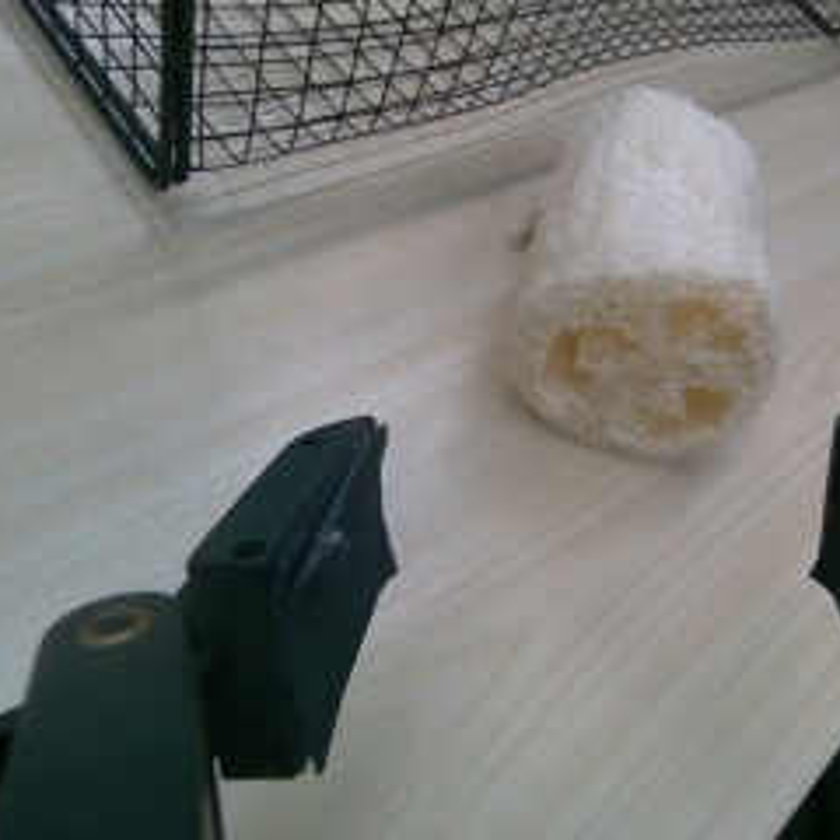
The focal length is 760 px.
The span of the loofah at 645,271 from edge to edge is 0.06 meters.
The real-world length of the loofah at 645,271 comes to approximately 0.10 meters.
